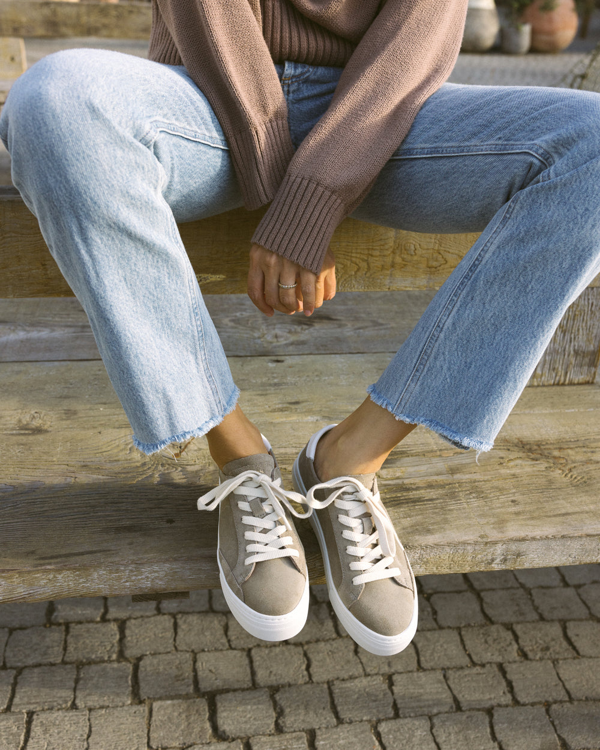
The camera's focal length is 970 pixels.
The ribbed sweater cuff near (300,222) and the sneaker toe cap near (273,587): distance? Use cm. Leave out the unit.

38.6

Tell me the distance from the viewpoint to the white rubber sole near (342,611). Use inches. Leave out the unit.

40.6

